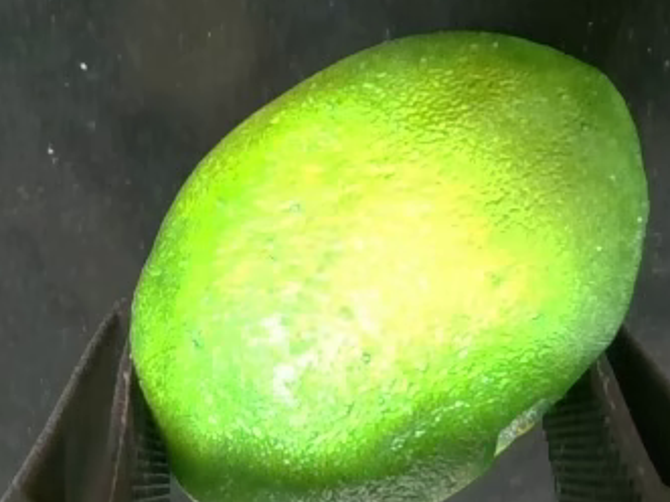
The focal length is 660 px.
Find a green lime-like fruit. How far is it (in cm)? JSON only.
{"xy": [383, 292], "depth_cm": 6.6}
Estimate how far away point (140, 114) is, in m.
0.112
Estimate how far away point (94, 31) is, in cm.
10.4
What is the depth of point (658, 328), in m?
0.141
